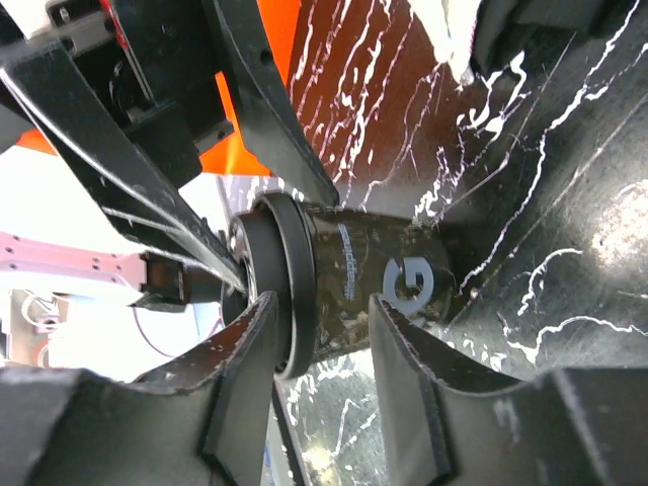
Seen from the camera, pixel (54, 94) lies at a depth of 141 mm.
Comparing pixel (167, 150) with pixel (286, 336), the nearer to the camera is pixel (286, 336).
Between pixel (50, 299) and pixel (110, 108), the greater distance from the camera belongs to pixel (50, 299).
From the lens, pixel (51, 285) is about 466 mm away.
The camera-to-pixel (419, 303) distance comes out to 194 mm.
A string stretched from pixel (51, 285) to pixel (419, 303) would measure 463 mm.
